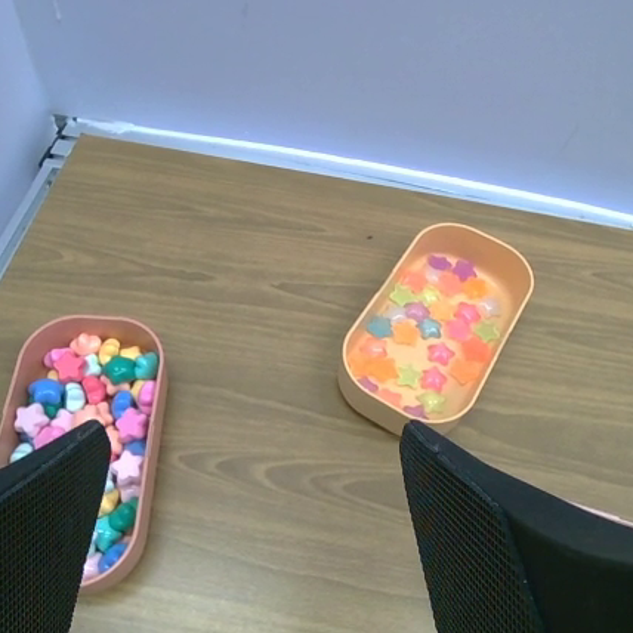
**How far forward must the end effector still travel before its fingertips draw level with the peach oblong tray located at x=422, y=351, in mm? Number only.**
226

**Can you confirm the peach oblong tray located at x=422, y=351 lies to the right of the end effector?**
Yes

